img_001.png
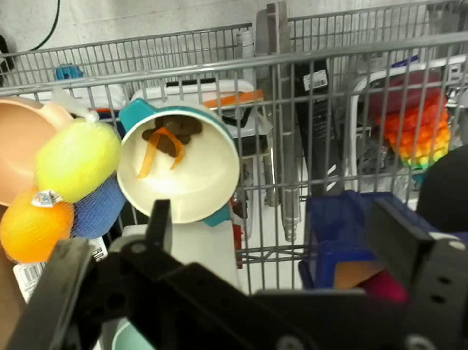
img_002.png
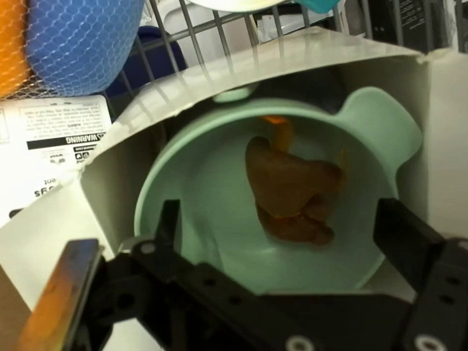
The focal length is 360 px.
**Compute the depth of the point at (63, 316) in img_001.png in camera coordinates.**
82 millimetres

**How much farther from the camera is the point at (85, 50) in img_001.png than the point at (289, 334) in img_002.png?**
933 millimetres

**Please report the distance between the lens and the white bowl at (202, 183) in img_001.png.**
417 millimetres

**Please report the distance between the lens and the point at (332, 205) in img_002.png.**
183 millimetres

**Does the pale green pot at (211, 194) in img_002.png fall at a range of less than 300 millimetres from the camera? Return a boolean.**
True

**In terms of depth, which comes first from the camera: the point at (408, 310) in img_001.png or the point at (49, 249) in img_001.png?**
The point at (408, 310) in img_001.png

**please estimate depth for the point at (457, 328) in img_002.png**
76 millimetres

